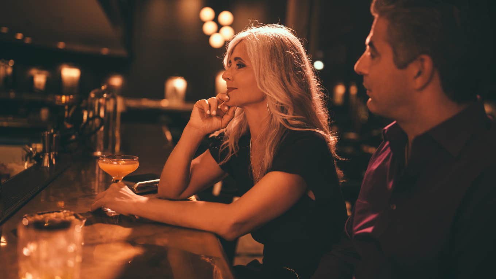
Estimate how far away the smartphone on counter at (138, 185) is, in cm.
162.5
